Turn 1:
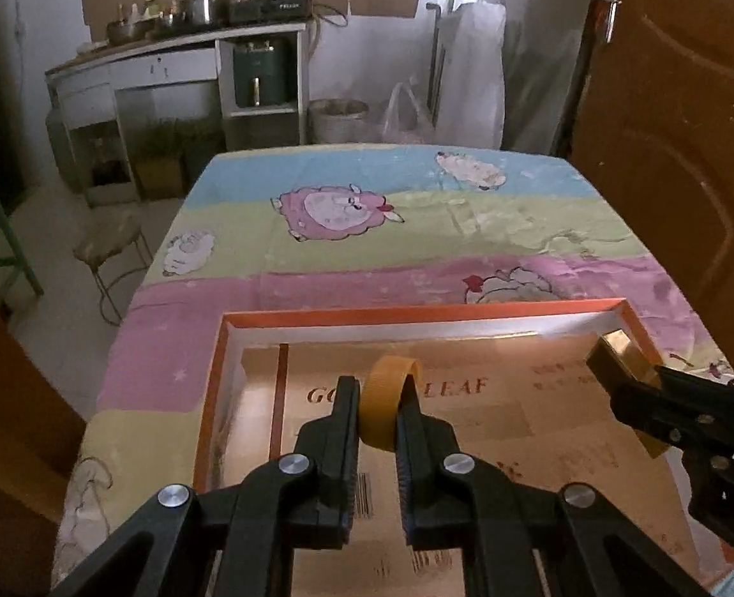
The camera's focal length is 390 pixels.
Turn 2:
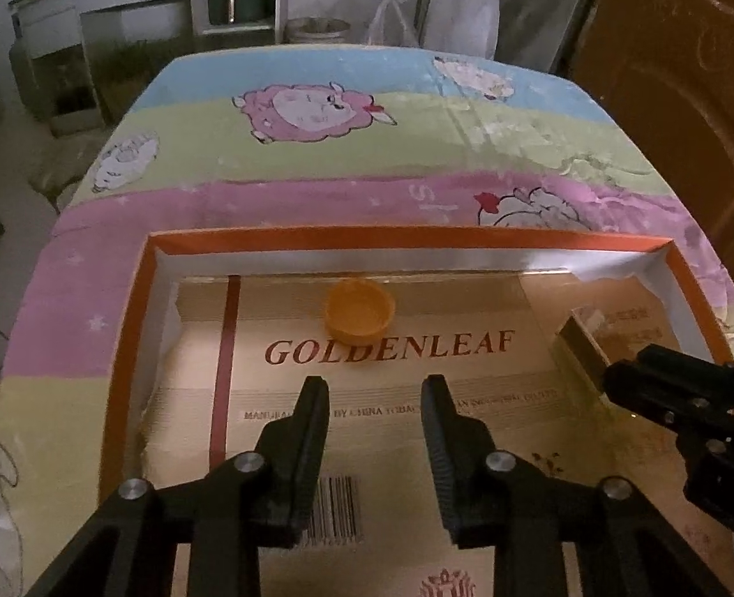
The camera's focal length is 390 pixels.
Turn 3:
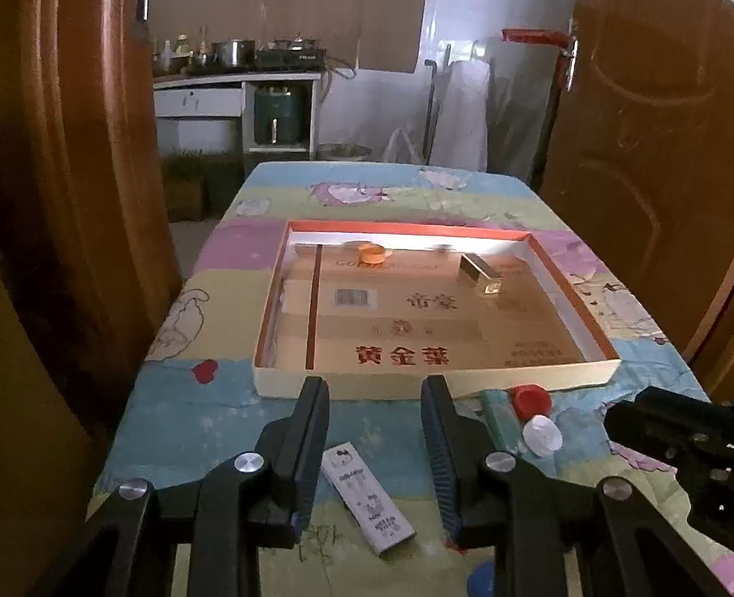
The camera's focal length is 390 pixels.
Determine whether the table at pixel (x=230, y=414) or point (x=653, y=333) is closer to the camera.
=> The table at pixel (x=230, y=414).
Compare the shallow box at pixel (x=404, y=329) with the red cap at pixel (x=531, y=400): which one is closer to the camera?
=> The red cap.
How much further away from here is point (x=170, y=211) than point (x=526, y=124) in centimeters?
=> 36.7cm.
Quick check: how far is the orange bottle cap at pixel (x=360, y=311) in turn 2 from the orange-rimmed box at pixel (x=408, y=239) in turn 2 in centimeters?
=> 4.0cm.
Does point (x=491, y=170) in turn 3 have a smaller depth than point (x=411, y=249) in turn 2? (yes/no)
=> No.
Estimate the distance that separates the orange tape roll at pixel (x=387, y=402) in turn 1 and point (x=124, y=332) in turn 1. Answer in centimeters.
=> 25.3cm.
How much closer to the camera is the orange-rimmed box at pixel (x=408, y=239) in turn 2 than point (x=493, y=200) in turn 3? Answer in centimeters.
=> 45.4cm.
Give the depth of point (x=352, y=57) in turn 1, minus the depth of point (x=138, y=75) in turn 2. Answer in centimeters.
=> 40.6cm.
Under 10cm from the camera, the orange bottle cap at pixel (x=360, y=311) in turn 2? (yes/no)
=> No.
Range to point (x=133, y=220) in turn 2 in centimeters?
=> 20.3cm.
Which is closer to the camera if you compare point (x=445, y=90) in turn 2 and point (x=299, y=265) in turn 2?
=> Point (x=299, y=265) in turn 2.
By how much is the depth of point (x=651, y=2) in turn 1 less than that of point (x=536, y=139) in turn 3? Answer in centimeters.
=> 86.6cm.
